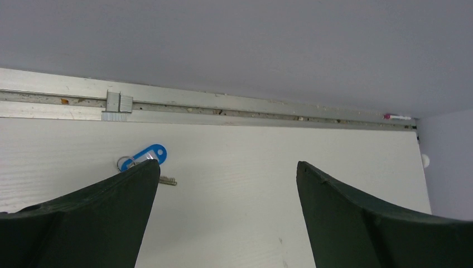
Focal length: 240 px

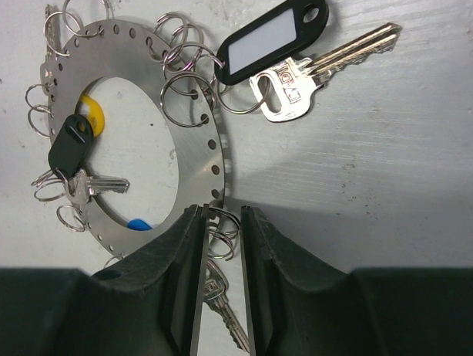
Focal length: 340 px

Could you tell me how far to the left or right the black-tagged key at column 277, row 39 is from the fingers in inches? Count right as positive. 0.8
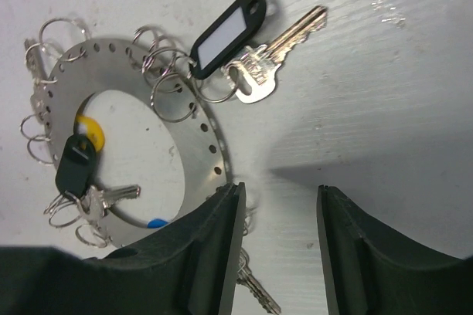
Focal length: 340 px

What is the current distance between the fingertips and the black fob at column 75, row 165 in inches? 5.7
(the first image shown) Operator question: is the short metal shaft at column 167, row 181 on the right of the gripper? No
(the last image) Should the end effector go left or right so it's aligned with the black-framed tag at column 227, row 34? left
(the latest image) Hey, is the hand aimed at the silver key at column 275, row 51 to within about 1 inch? No
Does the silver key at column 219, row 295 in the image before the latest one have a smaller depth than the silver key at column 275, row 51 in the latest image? No
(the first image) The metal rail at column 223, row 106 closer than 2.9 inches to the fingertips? No
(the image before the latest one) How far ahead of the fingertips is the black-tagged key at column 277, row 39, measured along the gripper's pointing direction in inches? 1.1
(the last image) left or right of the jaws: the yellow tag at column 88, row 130 left
